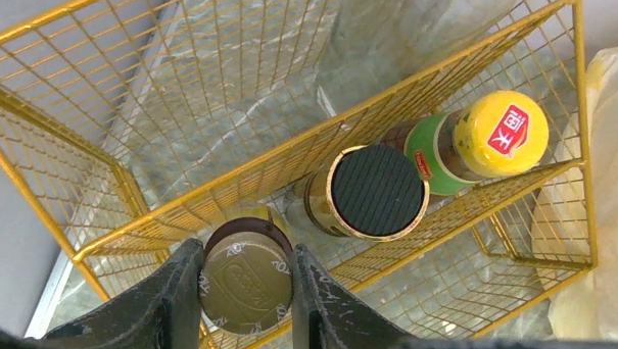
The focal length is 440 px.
**Tell me how far into the scene pixel <294, 82> sits, measured from the camera. (in mm) Roughly is fine. Just the number.**
400

**Pixel <53, 121> is how far from the camera? (in mm) Roughly is fine. Just the number.**
214

**Looking at this photo, is pixel <360, 54> farther from the camera than pixel <271, 140>? (yes/no)**
no

**What distance separates pixel <577, 166> from the camera? (in mm) Roughly is fine. Just the number.**
266

**Pixel <448, 19> is how far from the camera? (in mm) Roughly is fine. Just the number.**
181

**Pixel <374, 202> is how far from the camera? (in mm) Roughly is fine. Just the number.**
184

